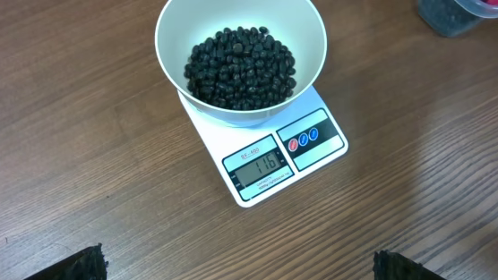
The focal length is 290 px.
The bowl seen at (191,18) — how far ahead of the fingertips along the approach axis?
I'd say 28.5 centimeters.

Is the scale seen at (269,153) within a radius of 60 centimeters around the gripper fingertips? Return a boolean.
true

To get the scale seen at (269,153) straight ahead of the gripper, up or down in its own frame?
Move the gripper down.

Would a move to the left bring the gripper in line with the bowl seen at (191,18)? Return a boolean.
true

